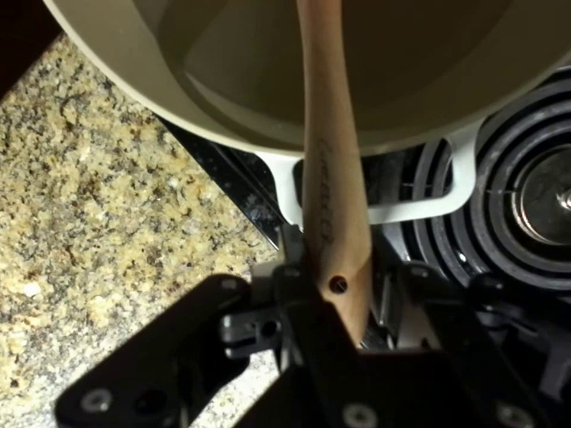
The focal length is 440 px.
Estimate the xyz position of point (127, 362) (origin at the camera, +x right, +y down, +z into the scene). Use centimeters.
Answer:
(-3.3, 3.1, 8.8)

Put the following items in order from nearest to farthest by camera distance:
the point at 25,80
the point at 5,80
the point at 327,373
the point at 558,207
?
the point at 327,373, the point at 558,207, the point at 25,80, the point at 5,80

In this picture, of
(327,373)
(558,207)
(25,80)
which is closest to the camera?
(327,373)

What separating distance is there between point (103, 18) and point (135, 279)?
0.783 ft

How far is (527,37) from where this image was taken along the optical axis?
19.5 cm

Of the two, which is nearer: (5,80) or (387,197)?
(387,197)

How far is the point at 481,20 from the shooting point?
9.29 inches

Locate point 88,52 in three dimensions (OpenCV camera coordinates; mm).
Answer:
(-77, -64, 167)

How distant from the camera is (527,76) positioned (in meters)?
0.168

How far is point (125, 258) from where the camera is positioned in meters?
0.372

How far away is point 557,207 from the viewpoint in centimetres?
28.3

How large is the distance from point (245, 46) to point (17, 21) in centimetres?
116.4

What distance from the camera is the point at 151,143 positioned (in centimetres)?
34.8

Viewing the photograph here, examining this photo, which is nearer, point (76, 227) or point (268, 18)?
point (268, 18)

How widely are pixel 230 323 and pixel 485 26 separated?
21.0cm

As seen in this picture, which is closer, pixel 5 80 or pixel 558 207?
pixel 558 207

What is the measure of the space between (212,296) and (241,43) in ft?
0.610

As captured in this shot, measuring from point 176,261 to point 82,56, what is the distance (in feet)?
0.595

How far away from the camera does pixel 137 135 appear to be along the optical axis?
0.347m

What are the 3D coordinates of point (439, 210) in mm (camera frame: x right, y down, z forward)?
(63, -2, 183)

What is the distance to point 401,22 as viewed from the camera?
0.820 feet

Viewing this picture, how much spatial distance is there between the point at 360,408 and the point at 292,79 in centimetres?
21.3

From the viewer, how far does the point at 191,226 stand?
36.3cm
